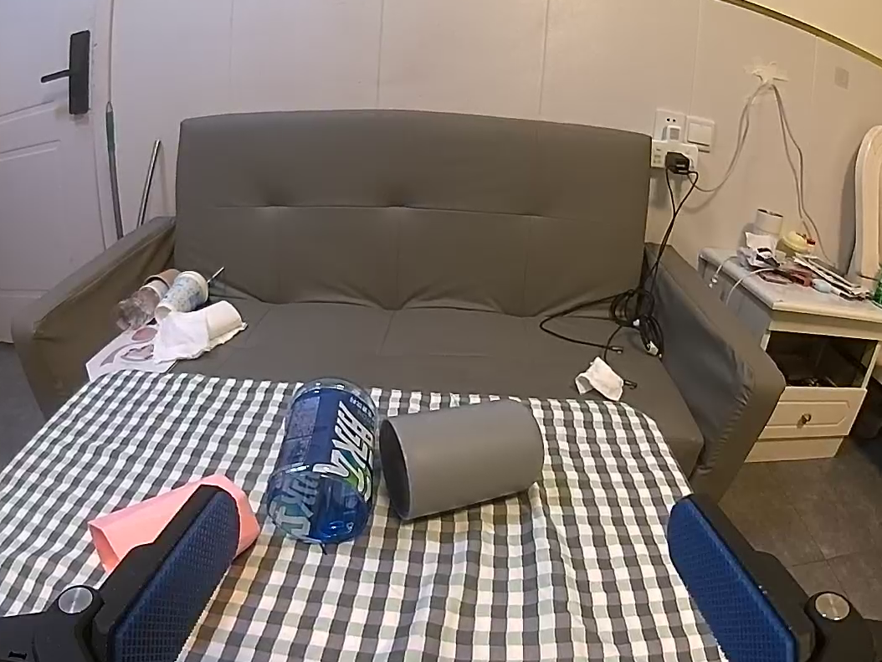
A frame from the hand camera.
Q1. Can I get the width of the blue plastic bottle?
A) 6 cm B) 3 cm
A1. A

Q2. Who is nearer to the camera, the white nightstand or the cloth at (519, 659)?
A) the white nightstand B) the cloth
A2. B

